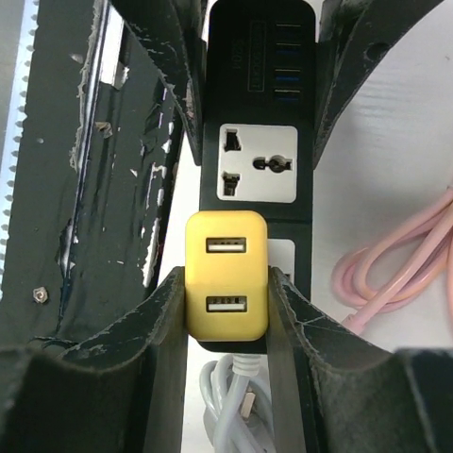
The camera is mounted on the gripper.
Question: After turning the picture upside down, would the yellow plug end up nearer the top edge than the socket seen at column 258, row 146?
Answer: yes

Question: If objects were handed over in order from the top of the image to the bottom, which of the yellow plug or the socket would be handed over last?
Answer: the yellow plug

